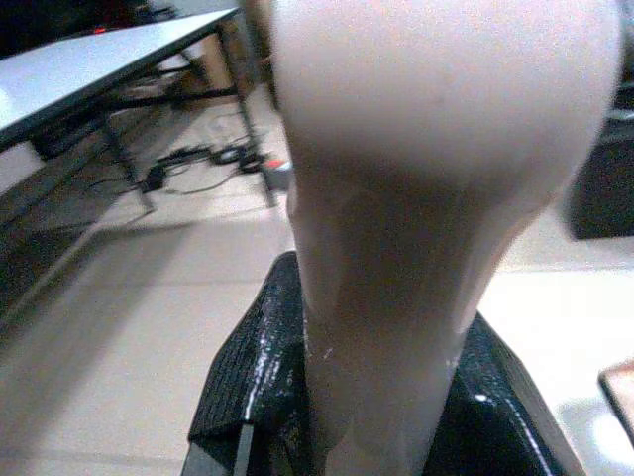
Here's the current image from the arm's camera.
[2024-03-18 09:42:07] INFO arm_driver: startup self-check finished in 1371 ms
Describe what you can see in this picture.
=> A smooth, pale beige object with a rounded, wider top is close to the camera by a black gripper, with a light tiled floor, a table and some dark cables blurred behind it.
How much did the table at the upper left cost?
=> I can't tell what the table cost from a photo.
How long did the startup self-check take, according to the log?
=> 1371 ms
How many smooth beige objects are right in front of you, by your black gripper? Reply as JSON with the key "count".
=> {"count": 1}
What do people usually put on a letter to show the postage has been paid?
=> A postage stamp
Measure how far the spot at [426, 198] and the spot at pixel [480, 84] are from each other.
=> roughly 0.017m
